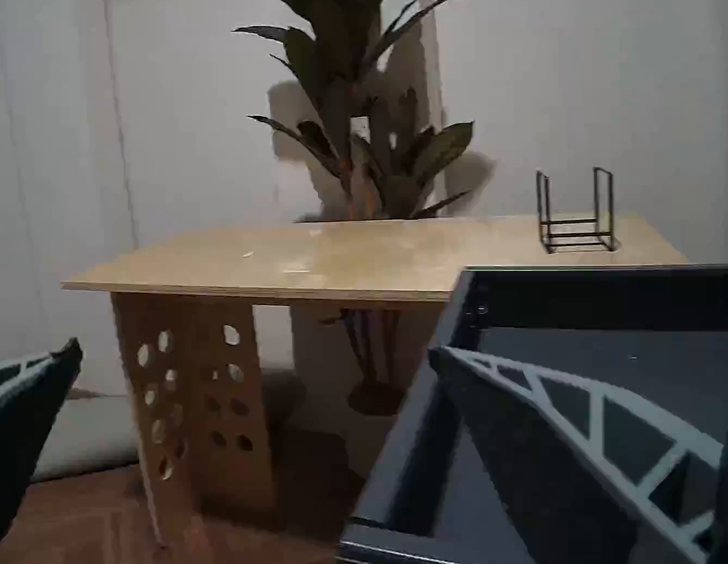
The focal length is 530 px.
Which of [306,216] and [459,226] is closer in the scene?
[459,226]

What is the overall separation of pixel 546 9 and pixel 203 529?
1719mm

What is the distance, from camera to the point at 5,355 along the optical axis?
6.448 feet

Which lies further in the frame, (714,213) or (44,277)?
(44,277)

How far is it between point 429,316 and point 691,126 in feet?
2.913

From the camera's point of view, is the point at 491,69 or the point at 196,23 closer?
the point at 491,69

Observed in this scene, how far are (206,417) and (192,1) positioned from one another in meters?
1.432

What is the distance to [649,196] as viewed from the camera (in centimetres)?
152.8

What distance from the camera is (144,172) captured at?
200.5 cm

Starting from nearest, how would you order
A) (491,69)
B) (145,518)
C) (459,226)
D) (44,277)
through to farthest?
1. (459,226)
2. (145,518)
3. (491,69)
4. (44,277)

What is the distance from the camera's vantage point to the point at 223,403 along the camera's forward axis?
1.395 metres

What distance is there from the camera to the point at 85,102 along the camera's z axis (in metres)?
1.788

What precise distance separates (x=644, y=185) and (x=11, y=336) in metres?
2.343

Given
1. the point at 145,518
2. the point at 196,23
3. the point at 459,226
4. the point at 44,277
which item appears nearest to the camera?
the point at 459,226

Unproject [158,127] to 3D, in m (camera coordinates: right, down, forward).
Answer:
(-0.788, -0.590, 1.926)

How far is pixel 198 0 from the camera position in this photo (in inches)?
67.97

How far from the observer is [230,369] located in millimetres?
1409

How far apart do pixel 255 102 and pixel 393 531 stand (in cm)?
176.7

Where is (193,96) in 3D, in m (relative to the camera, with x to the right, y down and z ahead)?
(-0.620, -0.683, 1.843)

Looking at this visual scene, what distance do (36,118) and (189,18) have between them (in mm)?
757

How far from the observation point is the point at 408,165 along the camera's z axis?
4.806 feet

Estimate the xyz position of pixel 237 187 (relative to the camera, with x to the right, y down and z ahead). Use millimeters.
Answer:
(-452, -337, 1891)

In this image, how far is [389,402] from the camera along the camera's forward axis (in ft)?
5.333
